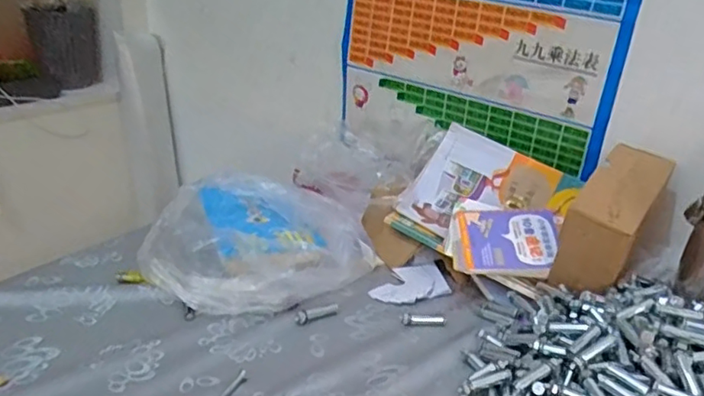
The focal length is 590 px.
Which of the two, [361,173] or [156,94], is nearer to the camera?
[361,173]

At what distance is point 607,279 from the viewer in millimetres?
664

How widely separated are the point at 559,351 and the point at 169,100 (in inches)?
46.88

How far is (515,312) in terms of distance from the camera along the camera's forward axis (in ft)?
2.276

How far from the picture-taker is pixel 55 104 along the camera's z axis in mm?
1272

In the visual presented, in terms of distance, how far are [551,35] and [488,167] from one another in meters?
0.201

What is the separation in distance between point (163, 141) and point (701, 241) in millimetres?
1248

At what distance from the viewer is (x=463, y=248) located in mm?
726

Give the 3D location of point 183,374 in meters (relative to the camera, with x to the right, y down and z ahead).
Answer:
(-0.168, 0.176, 0.593)

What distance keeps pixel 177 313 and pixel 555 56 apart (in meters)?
0.601

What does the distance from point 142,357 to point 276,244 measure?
24.7 centimetres

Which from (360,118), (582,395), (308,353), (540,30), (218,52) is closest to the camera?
(582,395)

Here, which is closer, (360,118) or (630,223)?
(630,223)

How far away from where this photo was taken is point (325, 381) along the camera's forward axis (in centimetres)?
59.2

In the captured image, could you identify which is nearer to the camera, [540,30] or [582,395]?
[582,395]

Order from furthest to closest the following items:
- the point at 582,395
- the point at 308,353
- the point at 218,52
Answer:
the point at 218,52 > the point at 308,353 > the point at 582,395

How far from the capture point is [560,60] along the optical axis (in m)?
0.816

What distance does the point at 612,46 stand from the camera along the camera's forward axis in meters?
0.765

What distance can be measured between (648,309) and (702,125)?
0.937 feet

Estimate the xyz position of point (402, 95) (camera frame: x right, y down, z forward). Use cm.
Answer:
(8.5, -17.3, 100.2)

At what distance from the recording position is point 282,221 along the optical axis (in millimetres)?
872

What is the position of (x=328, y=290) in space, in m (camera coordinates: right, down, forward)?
(-0.028, 0.113, 0.721)

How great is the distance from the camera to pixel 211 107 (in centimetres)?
145.3
